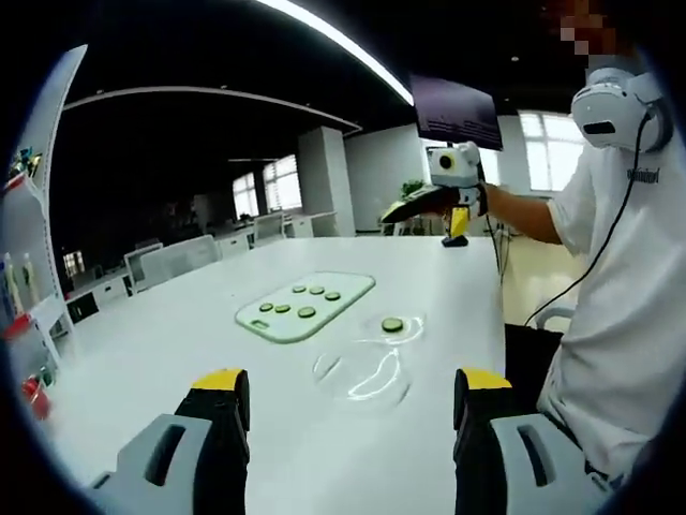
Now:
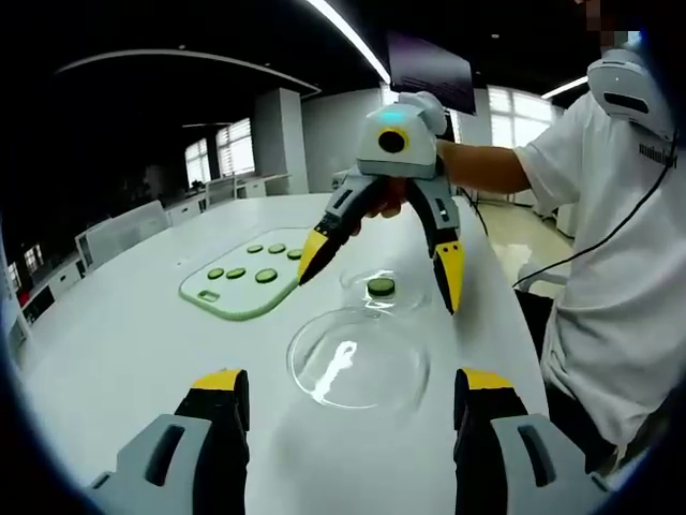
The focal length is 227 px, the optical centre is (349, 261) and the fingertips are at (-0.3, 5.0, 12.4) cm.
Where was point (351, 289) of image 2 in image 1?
[369, 325]
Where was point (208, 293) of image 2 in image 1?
[259, 322]
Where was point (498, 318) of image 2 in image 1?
[483, 346]
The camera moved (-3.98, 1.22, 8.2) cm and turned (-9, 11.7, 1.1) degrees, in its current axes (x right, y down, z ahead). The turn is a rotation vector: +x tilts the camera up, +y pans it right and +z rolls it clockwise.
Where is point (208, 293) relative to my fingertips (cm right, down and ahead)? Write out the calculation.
Same point in image 1: (259, 322)
Lens distortion: too large to triangulate
Depth by eye ≈ 26.5 cm
Right of the camera ≈ -19.3 cm
Down from the camera ≈ 4.4 cm
From the fingertips = (right, down, depth) − fingertips = (-19.3, 4.4, 26.5) − (-0.3, 5.0, 12.4) = (-19.0, -0.6, 14.1) cm
Would closing now pinch that exact spot? no
